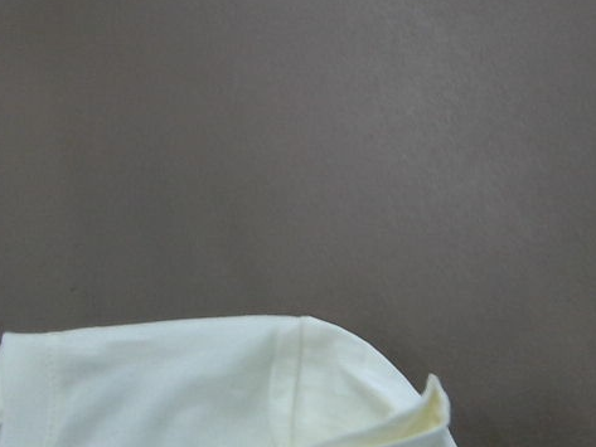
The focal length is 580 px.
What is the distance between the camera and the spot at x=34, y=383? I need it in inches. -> I'd say 9.0 inches.
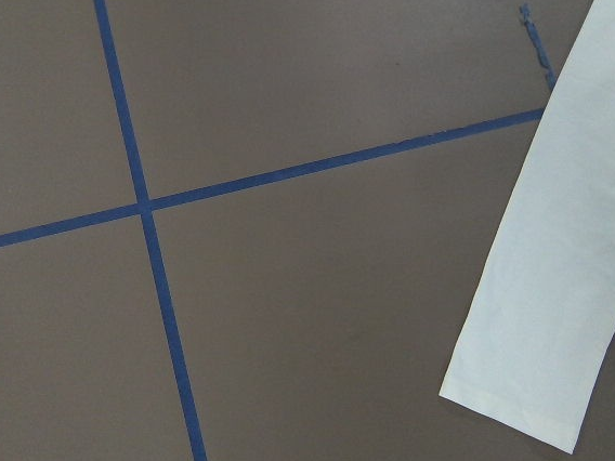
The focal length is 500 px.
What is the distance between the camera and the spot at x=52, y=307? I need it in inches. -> I'd say 15.9 inches.
